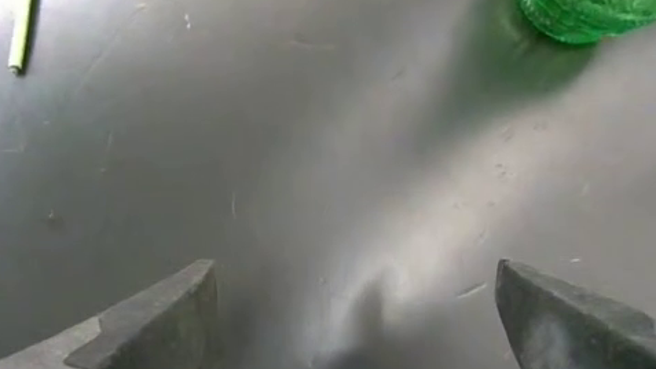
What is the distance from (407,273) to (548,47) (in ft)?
0.423

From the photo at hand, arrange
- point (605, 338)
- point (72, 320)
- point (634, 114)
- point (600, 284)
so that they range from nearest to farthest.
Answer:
point (605, 338) < point (72, 320) < point (600, 284) < point (634, 114)

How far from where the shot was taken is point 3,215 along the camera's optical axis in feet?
0.558

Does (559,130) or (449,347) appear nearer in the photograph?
(449,347)

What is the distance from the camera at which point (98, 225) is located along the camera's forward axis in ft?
0.567

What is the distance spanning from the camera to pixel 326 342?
6.73 inches

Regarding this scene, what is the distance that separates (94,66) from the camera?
0.190 metres

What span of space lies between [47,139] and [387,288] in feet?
0.496

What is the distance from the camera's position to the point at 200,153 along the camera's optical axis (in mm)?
185

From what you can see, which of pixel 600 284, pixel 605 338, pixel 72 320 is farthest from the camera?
pixel 600 284

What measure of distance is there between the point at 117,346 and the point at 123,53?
0.164 m

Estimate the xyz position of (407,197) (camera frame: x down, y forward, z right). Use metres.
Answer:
(0.006, 0.189, 0.034)

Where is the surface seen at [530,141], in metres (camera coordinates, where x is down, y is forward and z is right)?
(-0.019, 0.202, 0.091)

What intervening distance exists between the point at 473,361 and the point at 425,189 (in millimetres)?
72

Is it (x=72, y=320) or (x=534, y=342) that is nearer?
(x=534, y=342)

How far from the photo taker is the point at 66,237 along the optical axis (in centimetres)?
17.1

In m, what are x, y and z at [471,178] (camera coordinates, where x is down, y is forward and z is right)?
(-0.003, 0.194, 0.062)

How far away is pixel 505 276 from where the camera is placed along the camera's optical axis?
10.3 centimetres

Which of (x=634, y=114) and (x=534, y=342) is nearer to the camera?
(x=534, y=342)

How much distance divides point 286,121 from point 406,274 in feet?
0.267

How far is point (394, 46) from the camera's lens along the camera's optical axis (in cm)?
20.7

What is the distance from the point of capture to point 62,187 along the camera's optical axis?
6.90 inches

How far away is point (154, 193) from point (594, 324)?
15.7 cm
